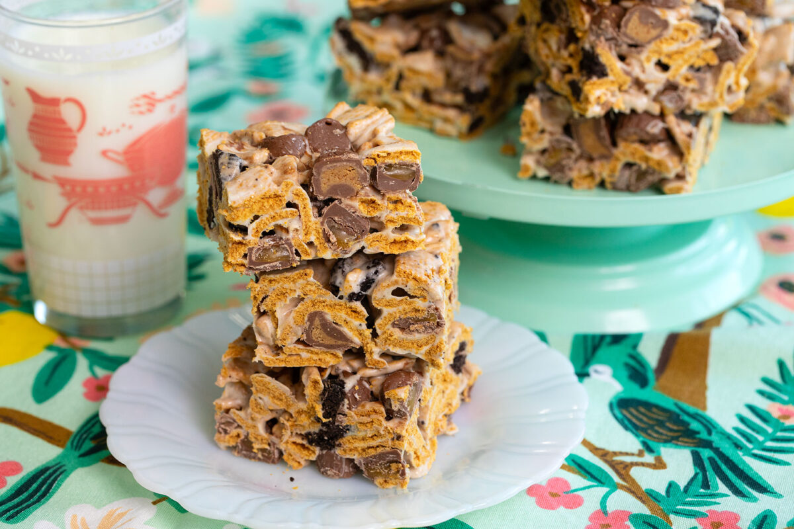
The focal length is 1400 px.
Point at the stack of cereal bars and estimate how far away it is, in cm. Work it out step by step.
Location: (337, 295)
Edges: (302, 125), (381, 486)
Size in the image = sqrt((381 - 302)^2 + (486 - 125)^2) = 370 px
Actual size: about 12.6 cm
Depth = focal length * actual size / size in the image = 1400 * 12.6 / 370 = 47.7 cm
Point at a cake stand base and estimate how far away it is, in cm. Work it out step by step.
Location: (606, 274)
Edges: (460, 274), (761, 269)
Size in the image = sqrt((761 - 460)^2 + (274 - 269)^2) = 301 px
Actual size: about 13.1 cm
Depth = focal length * actual size / size in the image = 1400 * 13.1 / 301 = 60.9 cm
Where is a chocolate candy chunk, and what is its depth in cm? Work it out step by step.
Location: (640, 128)
Edges: (616, 127), (666, 130)
Size in the image = sqrt((666 - 616)^2 + (130 - 127)^2) = 50 px
Actual size: about 2.0 cm
Depth = focal length * actual size / size in the image = 1400 * 2.0 / 50 = 56.0 cm
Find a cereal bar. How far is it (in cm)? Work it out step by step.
Location: (344, 410)
Edges: (215, 414), (468, 398)
Size in the image = sqrt((468 - 215)^2 + (414 - 398)^2) = 254 px
Actual size: about 8.9 cm
Depth = focal length * actual size / size in the image = 1400 * 8.9 / 254 = 49.1 cm
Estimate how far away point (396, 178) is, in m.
0.464
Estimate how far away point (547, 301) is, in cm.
60.3
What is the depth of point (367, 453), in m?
0.492
